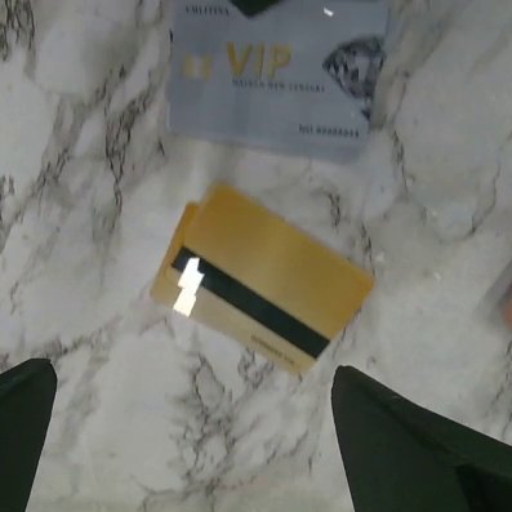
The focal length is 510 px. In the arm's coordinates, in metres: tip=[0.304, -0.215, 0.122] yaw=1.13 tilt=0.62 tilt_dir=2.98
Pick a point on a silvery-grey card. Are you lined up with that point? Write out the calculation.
Silvery-grey card: pixel (279, 80)
Going straight down, the gripper lands at: (238, 296)
Offset right in the image ≈ 0.017 m
Offset up in the image ≈ 0.095 m
Image right, in the arm's axes = (cos(yaw), sin(yaw)) = (cos(1.13), sin(1.13)) = (0.427, 0.904)
Image up, in the arm's axes = (-sin(yaw), cos(yaw)) = (-0.904, 0.427)
Move = offset right × image right + offset up × image up = 0.017 × (0.427, 0.904) + 0.095 × (-0.904, 0.427) = (-0.079, 0.056) m
New position = tip + move = (0.304, -0.215) + (-0.079, 0.056) = (0.225, -0.159) m
Distance to move = √((-0.079)² + 0.056²) = 0.097 m
Lined up (within 0.02 m)? 0.097 ≥ 0.02, so no
